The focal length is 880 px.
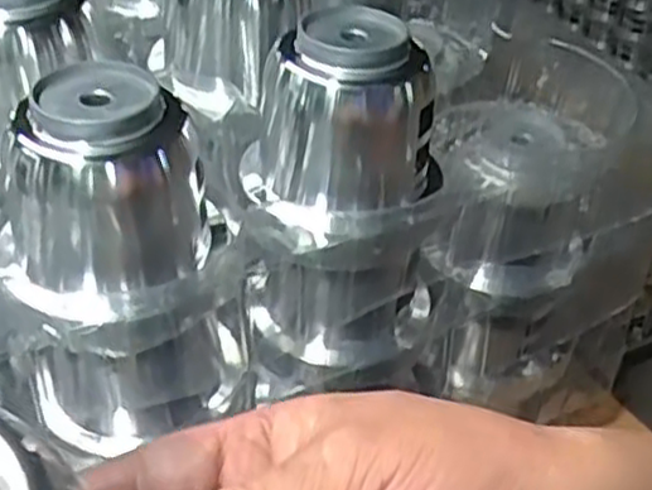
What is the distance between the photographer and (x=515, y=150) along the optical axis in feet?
1.46

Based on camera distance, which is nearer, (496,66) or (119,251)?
(119,251)

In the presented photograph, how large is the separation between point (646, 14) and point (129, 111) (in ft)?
8.63

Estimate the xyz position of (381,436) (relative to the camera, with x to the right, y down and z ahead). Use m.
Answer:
(0.013, 0.044, 0.201)

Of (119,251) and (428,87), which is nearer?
(119,251)

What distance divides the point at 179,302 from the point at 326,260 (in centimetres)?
7.7

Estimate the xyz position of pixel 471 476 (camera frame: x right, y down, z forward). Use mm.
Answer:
(33, 53, 200)

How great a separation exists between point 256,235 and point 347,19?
0.10 meters

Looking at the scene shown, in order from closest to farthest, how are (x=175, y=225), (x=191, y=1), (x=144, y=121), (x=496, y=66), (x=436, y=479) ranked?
(x=436, y=479)
(x=144, y=121)
(x=175, y=225)
(x=191, y=1)
(x=496, y=66)

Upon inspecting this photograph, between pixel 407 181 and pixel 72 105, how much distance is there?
0.15 meters

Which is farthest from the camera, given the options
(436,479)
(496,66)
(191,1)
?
(496,66)

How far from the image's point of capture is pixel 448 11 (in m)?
0.58

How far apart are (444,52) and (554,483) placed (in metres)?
0.37

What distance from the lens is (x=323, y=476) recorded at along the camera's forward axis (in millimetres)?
194

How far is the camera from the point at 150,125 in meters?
0.32

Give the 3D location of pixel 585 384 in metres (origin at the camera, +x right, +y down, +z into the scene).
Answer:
(0.172, 0.092, 0.581)

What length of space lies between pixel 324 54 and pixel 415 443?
0.19m

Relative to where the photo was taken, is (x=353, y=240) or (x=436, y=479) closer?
(x=436, y=479)

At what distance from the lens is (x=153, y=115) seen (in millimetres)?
321

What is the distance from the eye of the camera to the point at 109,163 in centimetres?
31.3

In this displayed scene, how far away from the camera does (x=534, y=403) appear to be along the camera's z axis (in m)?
0.54

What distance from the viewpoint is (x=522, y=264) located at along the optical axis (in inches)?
17.48

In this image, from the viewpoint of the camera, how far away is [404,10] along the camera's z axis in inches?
23.28
